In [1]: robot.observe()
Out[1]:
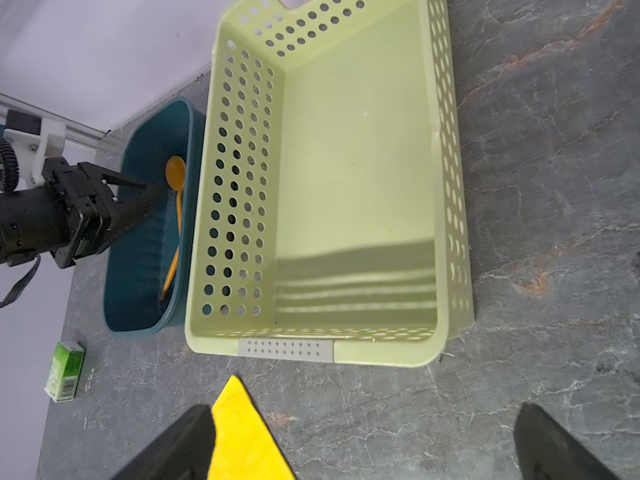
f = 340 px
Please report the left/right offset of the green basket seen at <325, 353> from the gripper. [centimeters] 1.9 centimetres to the left
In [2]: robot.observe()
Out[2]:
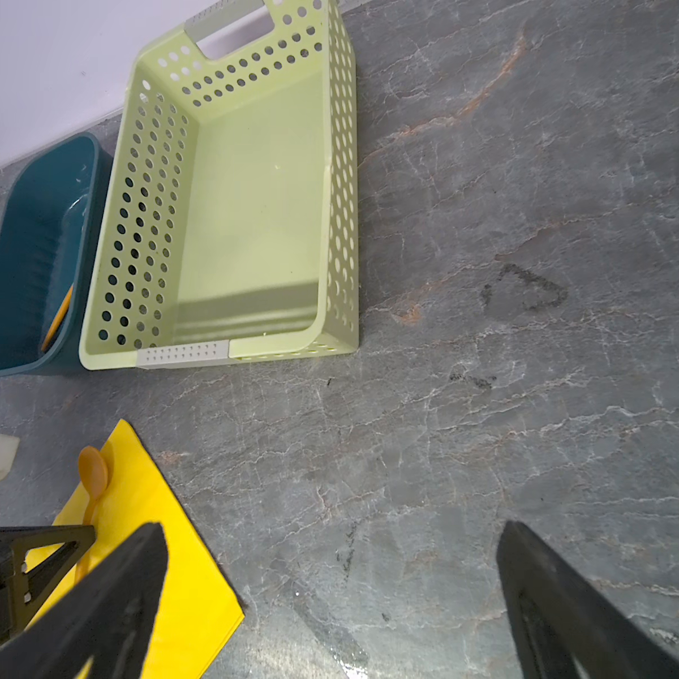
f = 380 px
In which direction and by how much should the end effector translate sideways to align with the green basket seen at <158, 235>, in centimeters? 16.0 centimetres to the left
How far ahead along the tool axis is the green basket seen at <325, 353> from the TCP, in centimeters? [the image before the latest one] 7.6 centimetres
